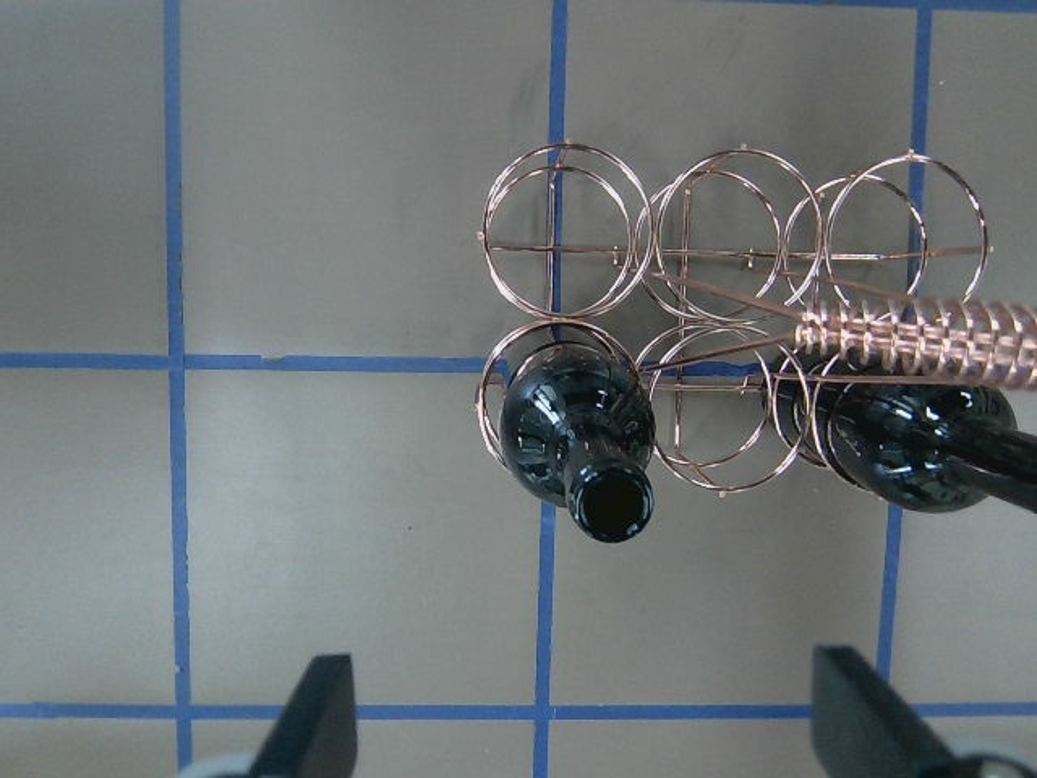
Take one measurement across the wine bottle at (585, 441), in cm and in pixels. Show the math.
Physical size: about 6.8 cm
Edges: (501, 439), (651, 443)
Size in pixels = sqrt((651 - 501)^2 + (443 - 439)^2) = 150 px
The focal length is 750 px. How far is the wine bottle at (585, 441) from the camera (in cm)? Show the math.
Distance from the camera = focal length * physical size / size in pixels = 750 * 6.8 / 150 = 34.0 cm
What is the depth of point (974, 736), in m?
0.534
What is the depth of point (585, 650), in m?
0.518
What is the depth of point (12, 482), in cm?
49.3
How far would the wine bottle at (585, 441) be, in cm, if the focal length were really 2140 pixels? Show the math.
Distance from the camera = focal length * physical size / size in pixels = 2140 * 6.8 / 150 = 97.0 cm
